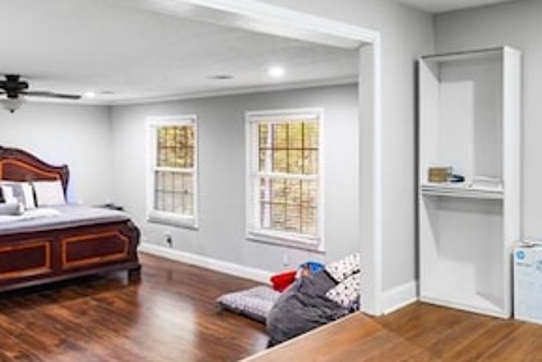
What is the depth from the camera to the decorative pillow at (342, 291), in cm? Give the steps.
Edge pixels: (354, 273), (354, 309)
True size parallel to the image plane ≈ 29.7 cm
Apparent size = 309 - 273 = 36 px
Focal length ≈ 540 px
Distance from the camera = focal length * true size / apparent size = 540 * 29.7 / 36 = 445.5 cm
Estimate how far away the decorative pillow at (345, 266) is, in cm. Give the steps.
Edge pixels: (324, 270), (360, 255)
True size parallel to the image plane ≈ 33.1 cm
Apparent size = sqrt((360 - 324)^2 + (270 - 255)^2) = 39 px
Distance from the camera = focal length * true size / apparent size = 540 * 33.1 / 39 = 458.3 cm
